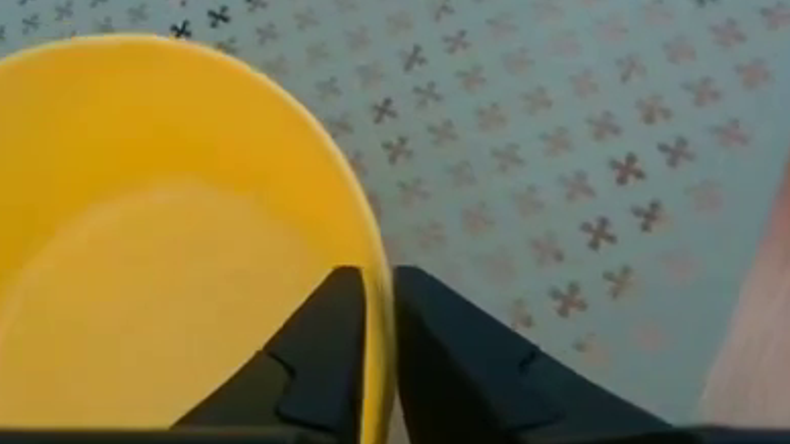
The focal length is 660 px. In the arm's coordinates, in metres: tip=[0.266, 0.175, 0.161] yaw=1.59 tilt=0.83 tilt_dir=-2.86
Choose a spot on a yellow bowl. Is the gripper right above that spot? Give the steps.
Yellow bowl: pixel (82, 231)
Spot straight below the gripper: (415, 344)
Offset right in the picture ≈ -0.074 m
Offset up in the picture ≈ 0.027 m
Picture right, in the arm's axes = (cos(yaw), sin(yaw)) = (cos(1.59), sin(1.59)) = (-0.019, 1.000)
Picture up, in the arm's axes = (-sin(yaw), cos(yaw)) = (-1.000, -0.019)
Move = offset right × picture right + offset up × picture up = -0.074 × (-0.019, 1.000) + 0.027 × (-1.000, -0.019) = (-0.026, -0.075) m
Target = tip + move = (0.266, 0.175) + (-0.026, -0.075) = (0.240, 0.100) m
Length of the move = √((-0.026)² + (-0.075)²) = 0.079 m
Lined up (within 0.02 m)? 0.079 ≥ 0.02, so no
